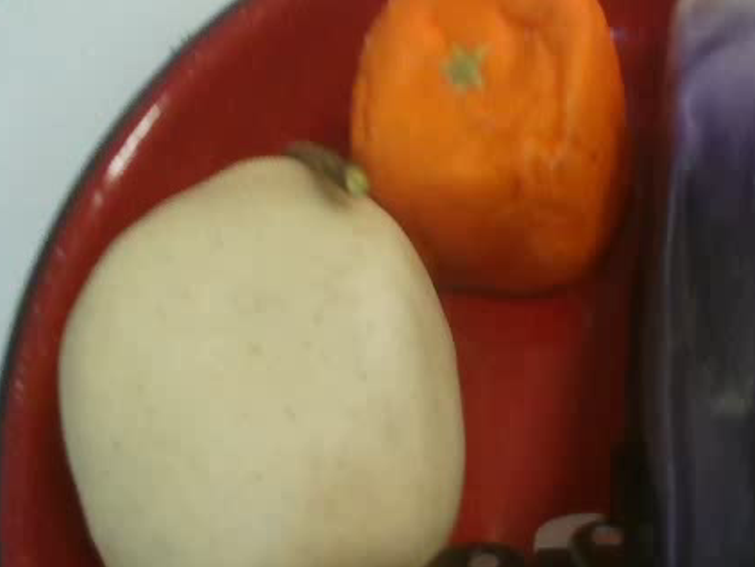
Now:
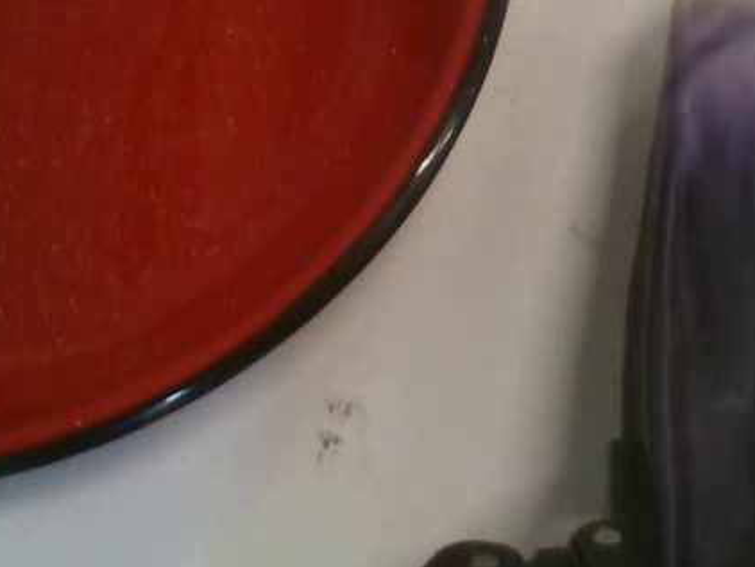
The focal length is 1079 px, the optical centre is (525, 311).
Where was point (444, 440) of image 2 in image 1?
out of view
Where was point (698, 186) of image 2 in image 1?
moved
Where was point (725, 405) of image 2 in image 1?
moved
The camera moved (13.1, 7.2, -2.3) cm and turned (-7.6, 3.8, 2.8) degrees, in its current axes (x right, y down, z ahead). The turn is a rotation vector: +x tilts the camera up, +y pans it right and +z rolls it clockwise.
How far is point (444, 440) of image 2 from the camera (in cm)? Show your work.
Same point in image 1: out of view, so can't triangulate
Estimated depth ≈ 22.2 cm
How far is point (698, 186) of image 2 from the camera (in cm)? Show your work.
Same point in image 1: it moved, so can't triangulate
Estimated depth ≈ 17.5 cm
